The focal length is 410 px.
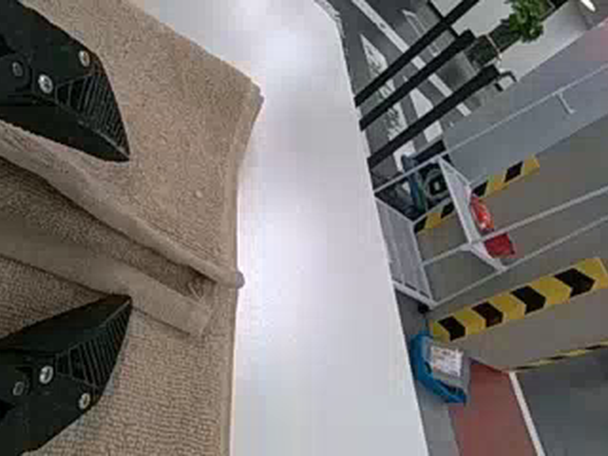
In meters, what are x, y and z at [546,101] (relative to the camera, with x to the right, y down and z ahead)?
(1.205, -0.632, 2.118)

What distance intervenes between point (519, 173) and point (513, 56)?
8.746 m

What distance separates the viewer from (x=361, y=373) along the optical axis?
0.302m

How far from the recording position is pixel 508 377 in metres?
2.607

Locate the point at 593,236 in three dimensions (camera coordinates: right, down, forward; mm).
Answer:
(1188, 35, 1757)

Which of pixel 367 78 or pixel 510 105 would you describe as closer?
pixel 510 105

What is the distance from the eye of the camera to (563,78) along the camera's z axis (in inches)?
85.23

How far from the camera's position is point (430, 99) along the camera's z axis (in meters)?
5.174

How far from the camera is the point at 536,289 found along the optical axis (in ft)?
6.051

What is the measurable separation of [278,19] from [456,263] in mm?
1859

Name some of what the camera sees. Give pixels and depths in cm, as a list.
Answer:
- white rack (401, 251): 219.6 cm

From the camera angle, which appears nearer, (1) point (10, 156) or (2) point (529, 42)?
(1) point (10, 156)

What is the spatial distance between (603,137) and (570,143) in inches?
4.98

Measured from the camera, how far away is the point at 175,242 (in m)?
0.222

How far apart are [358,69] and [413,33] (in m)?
3.959

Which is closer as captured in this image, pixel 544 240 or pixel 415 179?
pixel 544 240

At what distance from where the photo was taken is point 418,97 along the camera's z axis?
15.610 ft

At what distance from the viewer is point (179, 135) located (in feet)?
0.894
